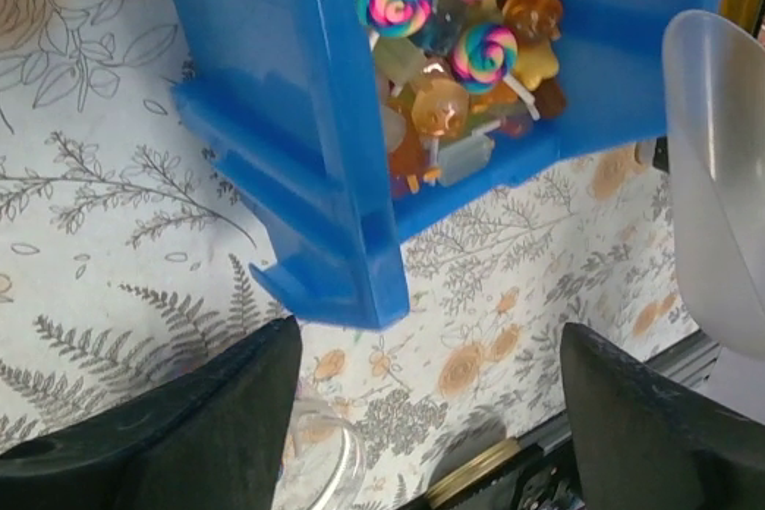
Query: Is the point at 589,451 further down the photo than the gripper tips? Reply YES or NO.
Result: YES.
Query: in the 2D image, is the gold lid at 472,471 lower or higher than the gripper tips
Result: In the 2D image, the gold lid at 472,471 appears lower than the gripper tips.
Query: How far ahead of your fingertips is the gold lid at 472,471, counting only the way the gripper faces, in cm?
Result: Around 9.2 cm forward.
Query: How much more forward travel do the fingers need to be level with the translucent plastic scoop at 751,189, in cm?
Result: It's 6.8 cm.
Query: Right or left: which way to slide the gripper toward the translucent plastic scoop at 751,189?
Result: Right, that's it.
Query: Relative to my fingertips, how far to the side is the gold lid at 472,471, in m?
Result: For the gold lid at 472,471: 0.028 m right.
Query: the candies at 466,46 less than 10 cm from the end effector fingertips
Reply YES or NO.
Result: NO.
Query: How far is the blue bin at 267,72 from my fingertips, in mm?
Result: Estimated at 78 mm.
